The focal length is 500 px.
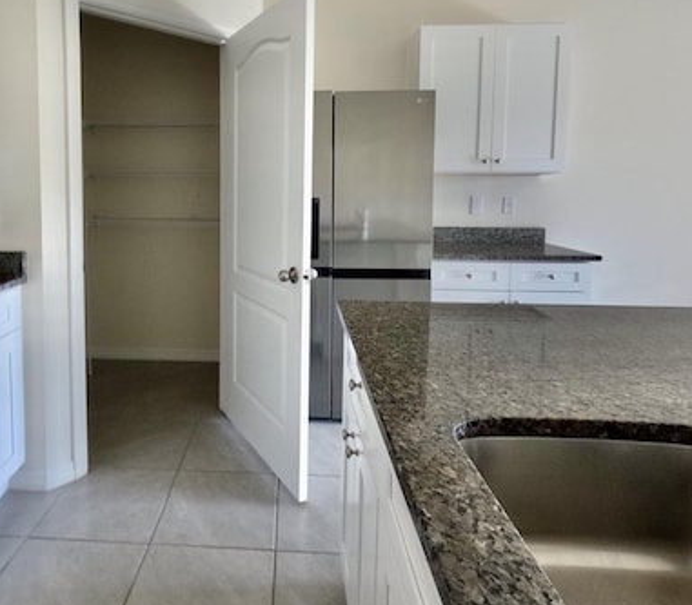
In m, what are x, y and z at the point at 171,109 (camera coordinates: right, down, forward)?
(-1.18, -1.30, 3.10)

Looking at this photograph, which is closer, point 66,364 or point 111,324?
point 66,364

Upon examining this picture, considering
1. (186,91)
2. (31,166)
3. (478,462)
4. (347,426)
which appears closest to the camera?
(478,462)

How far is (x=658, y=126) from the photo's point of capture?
344 centimetres

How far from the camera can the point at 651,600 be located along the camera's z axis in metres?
0.92

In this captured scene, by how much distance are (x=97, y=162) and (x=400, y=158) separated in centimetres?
204

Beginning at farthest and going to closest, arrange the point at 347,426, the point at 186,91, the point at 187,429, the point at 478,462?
the point at 186,91 → the point at 187,429 → the point at 347,426 → the point at 478,462

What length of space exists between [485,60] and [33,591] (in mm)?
3212

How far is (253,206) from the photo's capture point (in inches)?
85.2

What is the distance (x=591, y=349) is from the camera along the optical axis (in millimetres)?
1265

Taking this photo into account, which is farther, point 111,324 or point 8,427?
point 111,324

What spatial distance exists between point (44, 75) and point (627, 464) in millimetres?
2047

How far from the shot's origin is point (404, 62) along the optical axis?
3209 mm

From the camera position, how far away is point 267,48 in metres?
1.91

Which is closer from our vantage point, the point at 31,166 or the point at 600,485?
the point at 600,485

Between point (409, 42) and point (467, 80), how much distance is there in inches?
20.5

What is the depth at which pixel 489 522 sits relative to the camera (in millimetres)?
628

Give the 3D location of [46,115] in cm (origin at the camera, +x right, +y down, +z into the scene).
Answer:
(-115, -71, 168)

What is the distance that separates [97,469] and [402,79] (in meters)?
2.83

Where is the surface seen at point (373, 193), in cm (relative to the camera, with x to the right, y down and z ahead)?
(13, -60, 268)

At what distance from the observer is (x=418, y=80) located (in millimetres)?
3017

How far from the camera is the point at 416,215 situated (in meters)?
2.73

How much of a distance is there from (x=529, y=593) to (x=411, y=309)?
102 cm
